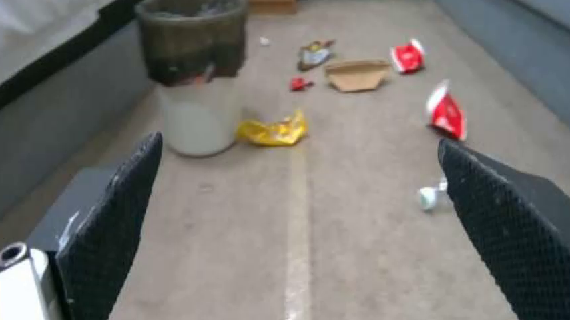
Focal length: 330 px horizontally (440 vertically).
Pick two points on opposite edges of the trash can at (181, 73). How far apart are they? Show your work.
Real span ~ 20.0 cm
Edge pixels: (147, 73), (237, 73)
Span in the image = 237 - 147 = 90 px
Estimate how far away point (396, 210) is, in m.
0.629
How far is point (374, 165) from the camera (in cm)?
73.7
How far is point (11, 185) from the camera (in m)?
0.654
